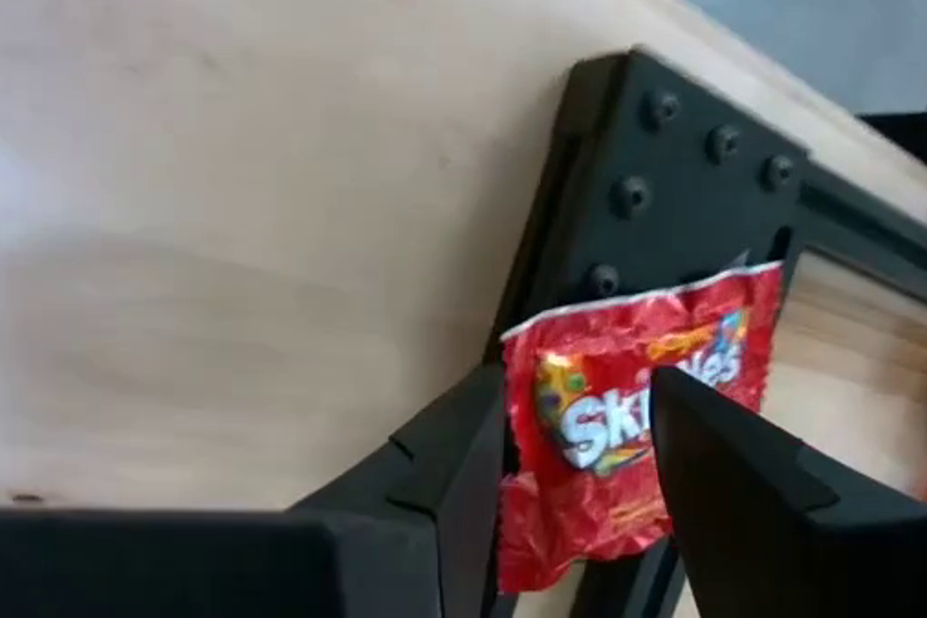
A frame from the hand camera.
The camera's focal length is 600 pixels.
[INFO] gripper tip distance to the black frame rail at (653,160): 5.7 cm.
